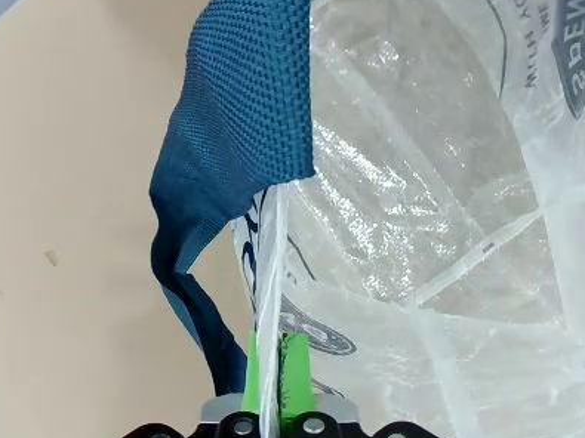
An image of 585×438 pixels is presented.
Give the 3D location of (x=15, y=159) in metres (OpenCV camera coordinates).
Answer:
(-0.220, -0.048, 0.386)

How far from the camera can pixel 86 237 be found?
0.384m

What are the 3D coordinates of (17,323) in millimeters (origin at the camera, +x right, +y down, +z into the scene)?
(-220, 83, 383)

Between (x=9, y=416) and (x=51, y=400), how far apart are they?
0.046 metres

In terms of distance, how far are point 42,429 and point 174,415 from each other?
0.384 feet

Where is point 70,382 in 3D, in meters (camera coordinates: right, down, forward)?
(-0.175, 0.128, 0.382)

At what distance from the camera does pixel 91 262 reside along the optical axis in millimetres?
384

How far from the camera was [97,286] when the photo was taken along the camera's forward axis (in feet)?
1.258

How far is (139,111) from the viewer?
0.384 meters

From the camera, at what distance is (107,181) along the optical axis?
0.384m

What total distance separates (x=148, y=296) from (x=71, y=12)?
23.6 cm

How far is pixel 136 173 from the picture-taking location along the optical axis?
0.384 m

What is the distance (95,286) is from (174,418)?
0.116 meters

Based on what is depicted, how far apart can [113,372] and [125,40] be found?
0.255 meters

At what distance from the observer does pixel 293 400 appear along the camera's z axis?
0.115 m

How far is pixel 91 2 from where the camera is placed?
1.266 ft

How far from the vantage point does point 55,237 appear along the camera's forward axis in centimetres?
38.4

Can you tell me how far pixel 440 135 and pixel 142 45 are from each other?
242mm
